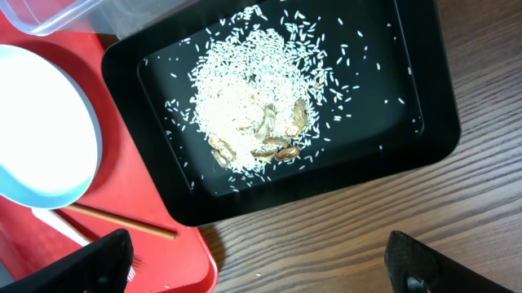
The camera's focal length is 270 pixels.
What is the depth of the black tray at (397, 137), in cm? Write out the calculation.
Actual size ≈ 27.2 cm
Opposite edges: (129, 130), (444, 51)
Size in pixels = √((444 − 129)² + (130 − 51)²) = 325 px
Depth = focal length × actual size ÷ size in pixels = 270 × 27.2 ÷ 325 = 22.6 cm
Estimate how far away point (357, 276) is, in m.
0.30
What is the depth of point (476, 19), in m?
0.21
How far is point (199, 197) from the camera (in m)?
0.30
